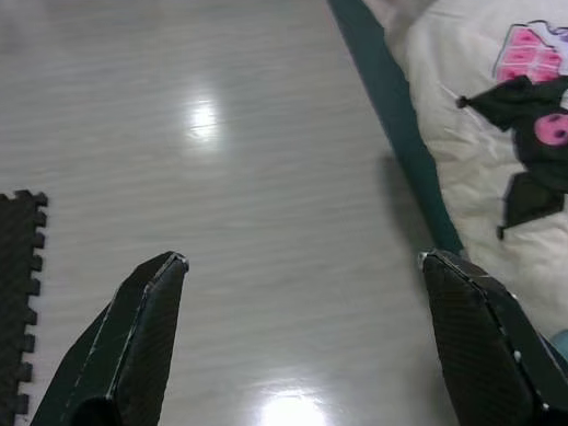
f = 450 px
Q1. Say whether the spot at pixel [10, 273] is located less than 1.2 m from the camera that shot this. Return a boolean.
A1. true

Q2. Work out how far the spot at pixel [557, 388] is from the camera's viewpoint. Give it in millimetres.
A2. I'd estimate 69 mm.

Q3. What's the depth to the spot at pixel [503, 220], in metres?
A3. I'd estimate 0.533 m.

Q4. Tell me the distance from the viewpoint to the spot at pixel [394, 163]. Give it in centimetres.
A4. It's roughly 106.3 cm from the lens.

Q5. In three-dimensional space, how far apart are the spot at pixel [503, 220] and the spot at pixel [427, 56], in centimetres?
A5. Looks like 26.2 cm.

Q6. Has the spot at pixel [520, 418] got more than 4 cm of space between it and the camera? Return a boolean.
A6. true

